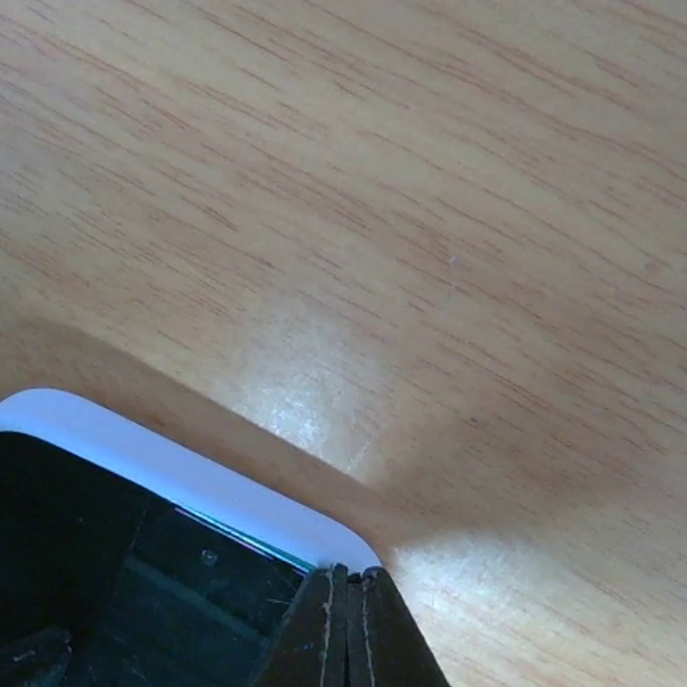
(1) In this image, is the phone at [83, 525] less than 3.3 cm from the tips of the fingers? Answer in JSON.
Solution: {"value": false}
